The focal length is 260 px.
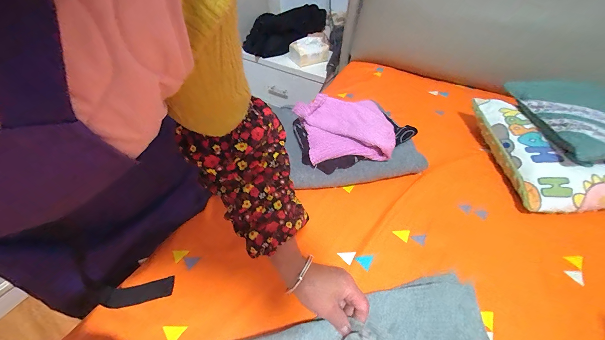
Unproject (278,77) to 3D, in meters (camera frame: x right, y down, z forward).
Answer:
(-0.102, -0.388, 1.077)

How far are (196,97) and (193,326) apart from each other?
1.036 feet

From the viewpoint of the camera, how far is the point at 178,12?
0.14 metres

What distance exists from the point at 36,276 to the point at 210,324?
286 millimetres

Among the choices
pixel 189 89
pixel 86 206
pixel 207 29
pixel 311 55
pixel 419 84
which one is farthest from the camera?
pixel 311 55

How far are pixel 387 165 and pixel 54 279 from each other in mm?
592

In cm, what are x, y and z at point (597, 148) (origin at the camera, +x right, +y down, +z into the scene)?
(53.4, -3.9, 46.5)

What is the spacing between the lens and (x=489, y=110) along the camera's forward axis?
0.61 metres

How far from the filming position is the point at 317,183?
1.671ft

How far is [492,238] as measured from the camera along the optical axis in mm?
454

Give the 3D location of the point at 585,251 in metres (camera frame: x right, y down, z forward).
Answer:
(0.493, 0.142, 0.448)

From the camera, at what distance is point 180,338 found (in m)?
0.35

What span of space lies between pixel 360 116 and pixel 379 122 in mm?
43

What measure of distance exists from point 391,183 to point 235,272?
0.35m

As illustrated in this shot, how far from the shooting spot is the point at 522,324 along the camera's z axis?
1.231ft

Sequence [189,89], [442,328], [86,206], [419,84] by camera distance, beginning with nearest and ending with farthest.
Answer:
[189,89]
[442,328]
[86,206]
[419,84]

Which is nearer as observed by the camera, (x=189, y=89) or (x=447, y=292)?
(x=189, y=89)

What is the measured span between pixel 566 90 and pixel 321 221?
2.270 feet

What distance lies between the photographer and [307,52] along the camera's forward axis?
1.01 metres

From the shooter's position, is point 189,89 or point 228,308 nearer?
point 189,89

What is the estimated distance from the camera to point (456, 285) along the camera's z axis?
14.95 inches

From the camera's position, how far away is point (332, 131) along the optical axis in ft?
1.69

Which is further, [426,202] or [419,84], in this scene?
[419,84]
